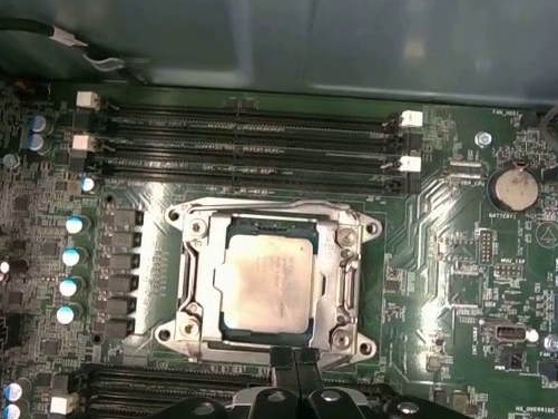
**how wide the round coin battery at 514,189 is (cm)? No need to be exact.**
2 cm

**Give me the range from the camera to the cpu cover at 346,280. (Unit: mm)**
201 mm

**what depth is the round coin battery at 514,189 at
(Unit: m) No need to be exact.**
0.20 m

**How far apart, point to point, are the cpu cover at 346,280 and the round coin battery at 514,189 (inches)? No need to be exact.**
4 in

